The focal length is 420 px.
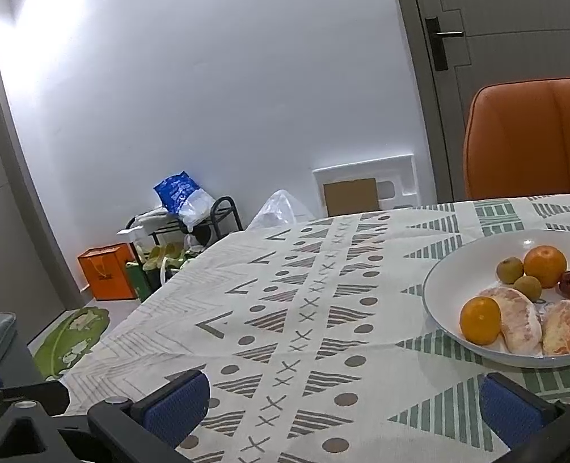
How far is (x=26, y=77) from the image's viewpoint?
8.001 feet

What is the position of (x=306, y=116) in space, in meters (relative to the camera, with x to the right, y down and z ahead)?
(0.090, -0.532, 1.911)

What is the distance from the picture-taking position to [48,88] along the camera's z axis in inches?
94.47

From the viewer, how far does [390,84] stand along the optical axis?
1.716 metres

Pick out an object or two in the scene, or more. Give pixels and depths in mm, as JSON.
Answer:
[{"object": "fruit bowl", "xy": [444, 285], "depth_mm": 375}]

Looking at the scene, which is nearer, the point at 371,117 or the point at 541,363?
the point at 541,363

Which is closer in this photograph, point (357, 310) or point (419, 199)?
point (357, 310)

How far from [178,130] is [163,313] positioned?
70.92 inches

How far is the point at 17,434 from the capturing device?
70 millimetres

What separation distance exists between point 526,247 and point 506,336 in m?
0.137

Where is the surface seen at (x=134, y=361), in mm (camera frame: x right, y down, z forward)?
(-182, 148, 462)

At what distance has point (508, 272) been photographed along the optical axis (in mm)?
372

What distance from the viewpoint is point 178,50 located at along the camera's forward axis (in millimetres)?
2001

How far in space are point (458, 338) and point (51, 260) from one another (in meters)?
2.974

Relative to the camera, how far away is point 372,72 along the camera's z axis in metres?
1.723

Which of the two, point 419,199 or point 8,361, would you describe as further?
point 419,199

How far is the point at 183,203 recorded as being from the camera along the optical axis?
2.120m

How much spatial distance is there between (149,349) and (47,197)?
2.676m
